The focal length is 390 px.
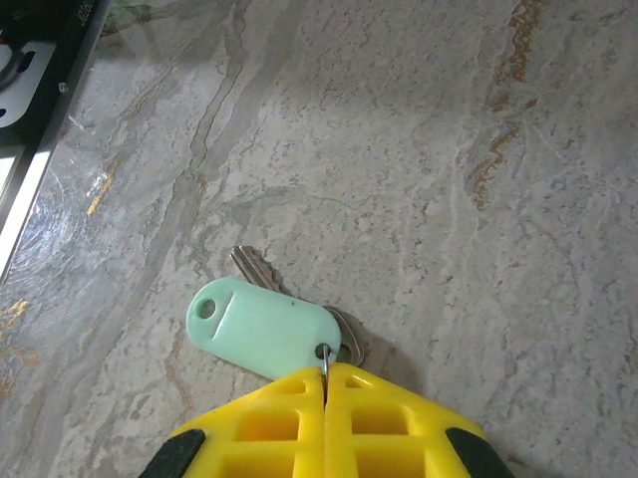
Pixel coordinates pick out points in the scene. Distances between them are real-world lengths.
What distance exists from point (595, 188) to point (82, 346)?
16.2 centimetres

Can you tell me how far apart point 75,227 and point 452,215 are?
0.13 metres

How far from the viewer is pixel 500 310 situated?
0.332 ft

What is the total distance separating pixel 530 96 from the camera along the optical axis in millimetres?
131

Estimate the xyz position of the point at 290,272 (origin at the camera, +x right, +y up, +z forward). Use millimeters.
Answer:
(-9, -10, 118)

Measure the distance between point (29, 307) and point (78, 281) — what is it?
0.02 metres

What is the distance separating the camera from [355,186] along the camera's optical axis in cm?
12.8

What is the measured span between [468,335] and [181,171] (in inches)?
4.46

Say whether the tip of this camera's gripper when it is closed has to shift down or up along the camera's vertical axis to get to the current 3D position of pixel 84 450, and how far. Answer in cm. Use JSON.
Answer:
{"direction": "down", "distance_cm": 2.2}

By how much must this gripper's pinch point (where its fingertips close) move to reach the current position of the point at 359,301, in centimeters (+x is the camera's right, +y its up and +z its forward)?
(1.0, 1.8, 1.7)

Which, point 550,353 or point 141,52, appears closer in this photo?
point 550,353

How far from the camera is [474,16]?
0.15m

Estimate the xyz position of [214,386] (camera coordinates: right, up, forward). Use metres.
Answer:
(-0.029, -0.041, 0.107)

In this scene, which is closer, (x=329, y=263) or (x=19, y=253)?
(x=329, y=263)

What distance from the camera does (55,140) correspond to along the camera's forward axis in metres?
0.17

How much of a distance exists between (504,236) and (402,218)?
2.9 cm

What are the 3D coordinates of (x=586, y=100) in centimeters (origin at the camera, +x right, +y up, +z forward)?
(8.7, 4.6, 12.6)

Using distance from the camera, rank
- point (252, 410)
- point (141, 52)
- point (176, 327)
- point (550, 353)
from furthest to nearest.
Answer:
point (141, 52) > point (176, 327) > point (550, 353) > point (252, 410)

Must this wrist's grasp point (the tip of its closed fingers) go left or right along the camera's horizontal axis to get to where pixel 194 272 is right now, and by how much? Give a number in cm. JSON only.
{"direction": "left", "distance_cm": 4.1}

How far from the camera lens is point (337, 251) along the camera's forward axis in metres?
0.12

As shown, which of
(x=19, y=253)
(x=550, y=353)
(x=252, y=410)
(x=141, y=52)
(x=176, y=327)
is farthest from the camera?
(x=141, y=52)

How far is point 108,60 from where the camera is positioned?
19.2cm

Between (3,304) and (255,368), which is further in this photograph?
(3,304)

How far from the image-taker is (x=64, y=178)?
15.8 centimetres

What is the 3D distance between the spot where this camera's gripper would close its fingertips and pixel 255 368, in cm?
2.0

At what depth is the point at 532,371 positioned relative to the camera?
9.3 cm

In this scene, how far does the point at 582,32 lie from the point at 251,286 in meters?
0.15
